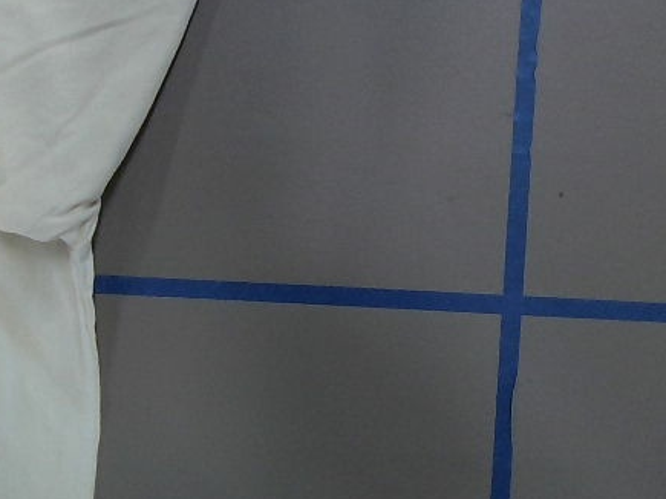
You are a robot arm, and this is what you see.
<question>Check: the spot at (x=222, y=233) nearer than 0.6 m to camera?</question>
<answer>Yes</answer>
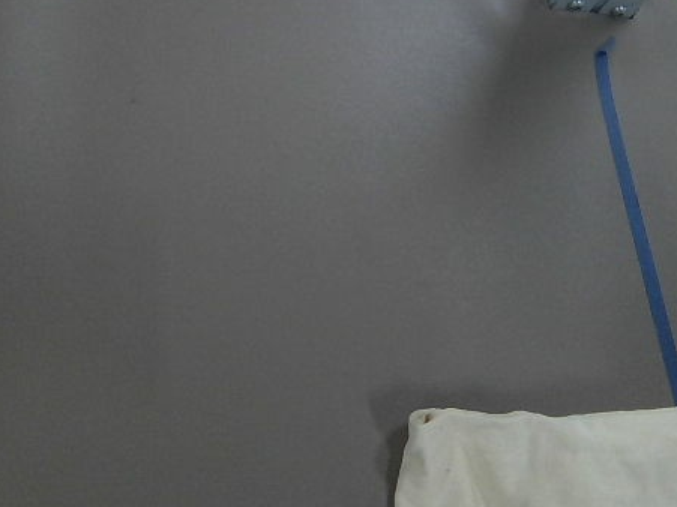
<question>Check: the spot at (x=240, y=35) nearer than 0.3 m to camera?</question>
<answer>No</answer>
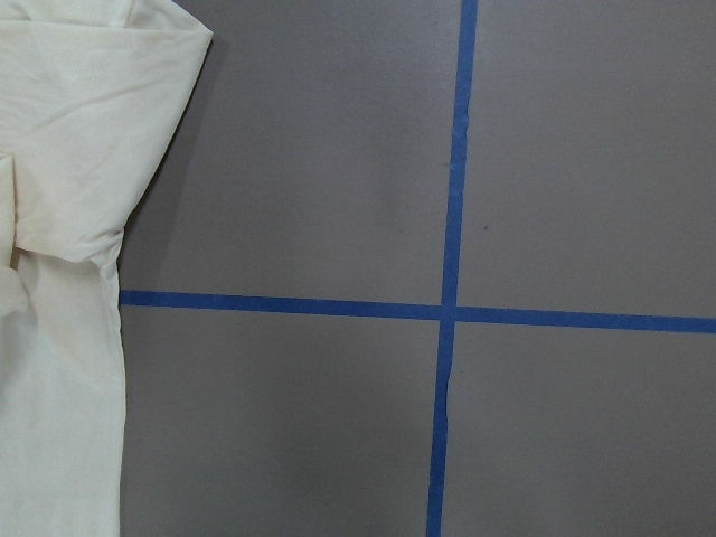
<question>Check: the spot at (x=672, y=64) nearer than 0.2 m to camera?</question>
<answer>No</answer>
